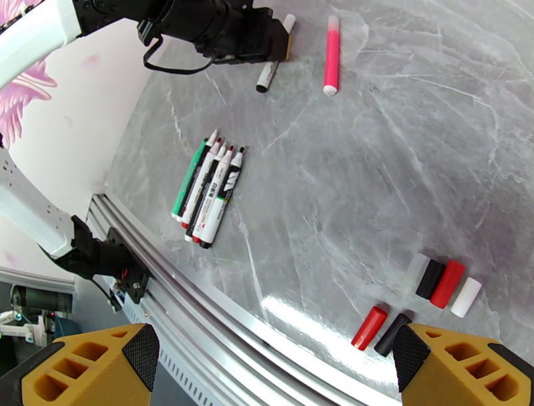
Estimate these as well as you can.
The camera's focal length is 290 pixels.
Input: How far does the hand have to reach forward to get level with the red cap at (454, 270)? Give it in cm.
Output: 8 centimeters
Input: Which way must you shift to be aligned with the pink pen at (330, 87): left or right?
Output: right
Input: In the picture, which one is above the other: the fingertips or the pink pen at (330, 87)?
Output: the pink pen at (330, 87)
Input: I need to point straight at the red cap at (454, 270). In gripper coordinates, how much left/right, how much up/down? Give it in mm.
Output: right 139 millimeters / down 44 millimeters
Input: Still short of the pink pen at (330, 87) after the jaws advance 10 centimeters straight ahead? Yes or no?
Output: yes
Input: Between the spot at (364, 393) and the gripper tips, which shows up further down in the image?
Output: the spot at (364, 393)
